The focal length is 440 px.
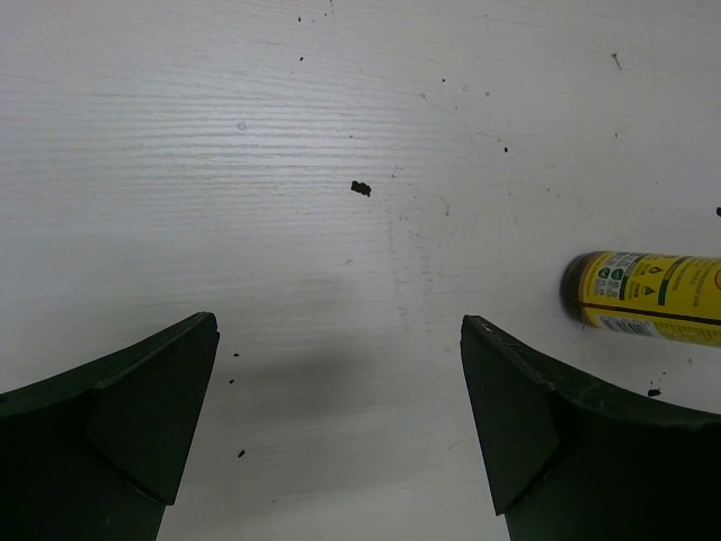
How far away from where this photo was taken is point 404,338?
0.759 feet

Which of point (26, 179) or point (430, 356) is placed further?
point (430, 356)

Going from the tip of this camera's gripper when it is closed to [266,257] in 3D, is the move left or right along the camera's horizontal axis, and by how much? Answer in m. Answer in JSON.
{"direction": "left", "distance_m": 0.035}

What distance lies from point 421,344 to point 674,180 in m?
0.197

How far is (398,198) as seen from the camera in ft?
0.736

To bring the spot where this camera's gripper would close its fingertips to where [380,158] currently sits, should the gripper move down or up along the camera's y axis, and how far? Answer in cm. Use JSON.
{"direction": "up", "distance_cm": 7.5}

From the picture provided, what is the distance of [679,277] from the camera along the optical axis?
0.199 metres

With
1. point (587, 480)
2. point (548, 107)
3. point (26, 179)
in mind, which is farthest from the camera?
point (548, 107)

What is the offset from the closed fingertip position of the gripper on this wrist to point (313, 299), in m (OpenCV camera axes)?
(-0.013, -0.005, 0.066)

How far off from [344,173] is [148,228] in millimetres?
93

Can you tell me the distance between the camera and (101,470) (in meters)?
0.084

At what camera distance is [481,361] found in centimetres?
12.6

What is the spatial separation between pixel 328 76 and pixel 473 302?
5.44 inches

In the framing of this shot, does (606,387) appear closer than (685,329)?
Yes

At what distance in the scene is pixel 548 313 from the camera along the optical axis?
0.256 m

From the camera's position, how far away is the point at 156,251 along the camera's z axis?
0.194m

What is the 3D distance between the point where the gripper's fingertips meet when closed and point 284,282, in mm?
69

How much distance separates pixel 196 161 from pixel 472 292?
6.07 inches

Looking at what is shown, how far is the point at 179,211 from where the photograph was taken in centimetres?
19.6

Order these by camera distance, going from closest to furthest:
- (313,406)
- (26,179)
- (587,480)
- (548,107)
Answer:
(587,480) < (26,179) < (313,406) < (548,107)

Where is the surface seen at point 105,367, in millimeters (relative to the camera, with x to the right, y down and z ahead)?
(-54, 20, 95)

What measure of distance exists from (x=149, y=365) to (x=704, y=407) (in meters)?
0.356

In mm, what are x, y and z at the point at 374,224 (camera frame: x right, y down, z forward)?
(11, -25, 222)

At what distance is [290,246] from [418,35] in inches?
4.90

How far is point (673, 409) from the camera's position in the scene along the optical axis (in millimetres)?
73

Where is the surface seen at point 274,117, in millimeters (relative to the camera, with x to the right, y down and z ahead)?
(-36, -73, 204)

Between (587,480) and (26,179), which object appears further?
(26,179)
